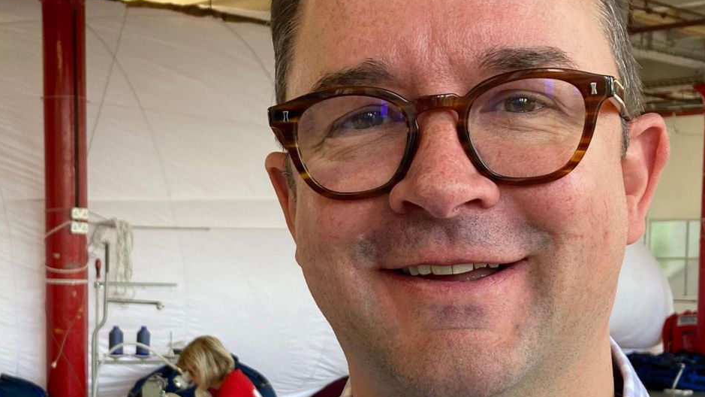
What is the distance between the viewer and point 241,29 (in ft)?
40.4

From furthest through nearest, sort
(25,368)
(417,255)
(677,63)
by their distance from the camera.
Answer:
(677,63)
(25,368)
(417,255)

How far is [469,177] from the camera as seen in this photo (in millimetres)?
995

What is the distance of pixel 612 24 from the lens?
1.19 metres

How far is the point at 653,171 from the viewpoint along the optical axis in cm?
125

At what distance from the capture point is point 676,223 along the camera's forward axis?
24.6 meters

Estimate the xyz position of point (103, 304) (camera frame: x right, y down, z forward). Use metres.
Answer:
(-2.06, 0.87, 9.31)

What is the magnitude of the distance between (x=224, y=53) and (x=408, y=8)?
1091 cm

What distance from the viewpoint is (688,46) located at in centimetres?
1784

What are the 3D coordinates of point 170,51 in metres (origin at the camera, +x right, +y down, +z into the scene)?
(-1.83, -1.47, 11.42)

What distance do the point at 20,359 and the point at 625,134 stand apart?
9172 mm

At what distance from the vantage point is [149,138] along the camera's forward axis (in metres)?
10.8

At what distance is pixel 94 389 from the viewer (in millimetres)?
8520

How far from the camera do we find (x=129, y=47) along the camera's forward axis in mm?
11157

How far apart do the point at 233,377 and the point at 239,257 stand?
4430 mm

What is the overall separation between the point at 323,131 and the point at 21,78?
984 cm

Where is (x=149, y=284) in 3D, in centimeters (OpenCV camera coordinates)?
(-174, 74, 968)

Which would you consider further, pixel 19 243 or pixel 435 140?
pixel 19 243

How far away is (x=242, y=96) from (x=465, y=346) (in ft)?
35.4

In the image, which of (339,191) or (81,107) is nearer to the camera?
(339,191)

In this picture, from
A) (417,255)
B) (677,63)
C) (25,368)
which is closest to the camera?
(417,255)

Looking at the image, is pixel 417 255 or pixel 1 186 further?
pixel 1 186

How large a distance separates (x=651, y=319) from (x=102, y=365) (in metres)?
9.98
